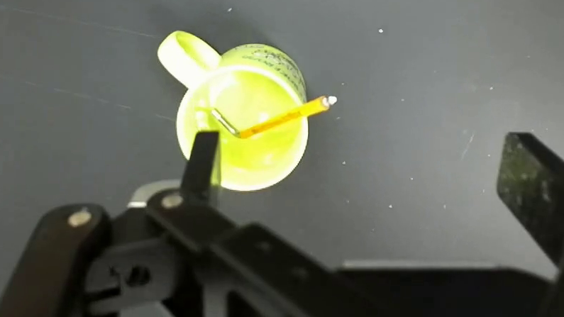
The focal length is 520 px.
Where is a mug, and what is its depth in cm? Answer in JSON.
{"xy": [257, 92], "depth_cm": 41.0}
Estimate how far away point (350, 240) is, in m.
0.458
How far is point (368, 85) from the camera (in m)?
0.424
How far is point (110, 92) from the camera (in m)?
0.440
